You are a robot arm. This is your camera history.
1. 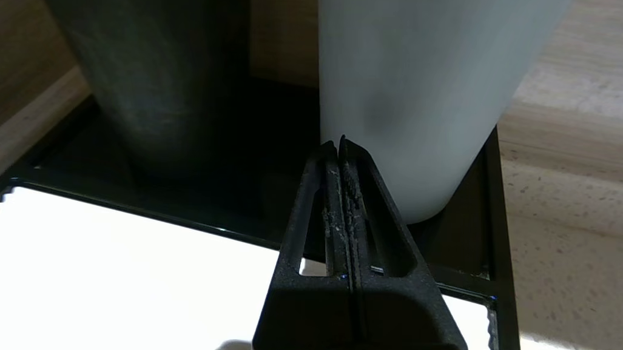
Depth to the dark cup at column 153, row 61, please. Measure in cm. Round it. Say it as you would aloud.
Thirteen centimetres
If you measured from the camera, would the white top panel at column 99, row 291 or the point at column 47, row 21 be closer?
The white top panel at column 99, row 291
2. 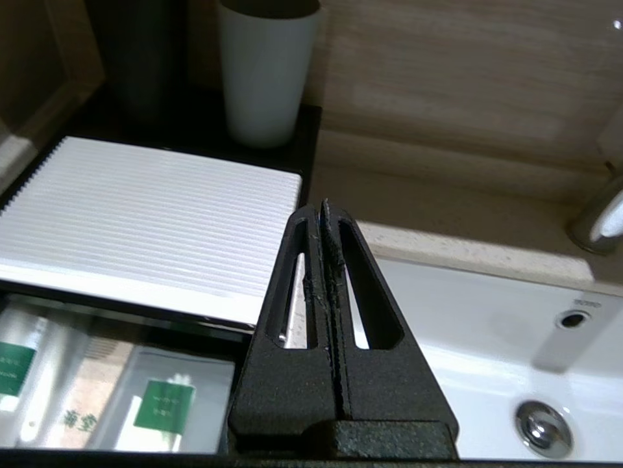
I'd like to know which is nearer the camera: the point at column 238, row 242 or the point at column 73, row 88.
The point at column 238, row 242
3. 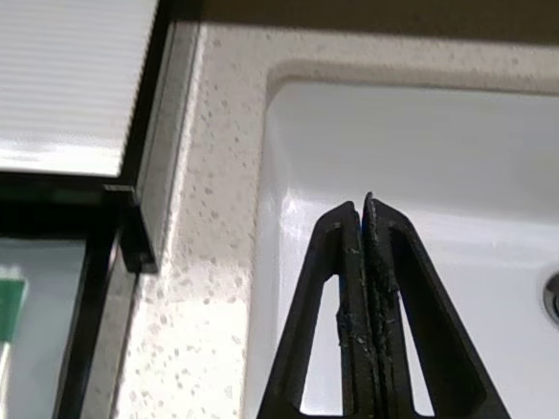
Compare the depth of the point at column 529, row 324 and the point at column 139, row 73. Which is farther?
The point at column 529, row 324
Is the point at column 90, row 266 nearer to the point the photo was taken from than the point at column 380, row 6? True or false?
True
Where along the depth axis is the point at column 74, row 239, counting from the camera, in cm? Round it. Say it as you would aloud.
Twenty-eight centimetres
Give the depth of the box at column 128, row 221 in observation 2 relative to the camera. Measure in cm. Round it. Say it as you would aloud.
Twenty-eight centimetres
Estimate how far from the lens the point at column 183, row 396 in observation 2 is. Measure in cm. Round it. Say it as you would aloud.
Twenty-five centimetres
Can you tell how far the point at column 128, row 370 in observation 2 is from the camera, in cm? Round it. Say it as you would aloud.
Twenty-five centimetres
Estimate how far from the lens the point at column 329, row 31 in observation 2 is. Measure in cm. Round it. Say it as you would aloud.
Thirty-seven centimetres
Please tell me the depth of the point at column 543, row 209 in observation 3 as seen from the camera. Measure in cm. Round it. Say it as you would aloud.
Forty-seven centimetres
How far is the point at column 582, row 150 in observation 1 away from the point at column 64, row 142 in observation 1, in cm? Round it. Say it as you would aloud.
Twenty-six centimetres
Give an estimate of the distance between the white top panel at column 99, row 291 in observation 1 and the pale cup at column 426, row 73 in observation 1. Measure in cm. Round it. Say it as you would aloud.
Thirteen centimetres
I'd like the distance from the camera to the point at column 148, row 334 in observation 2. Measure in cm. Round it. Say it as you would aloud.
Twenty-seven centimetres
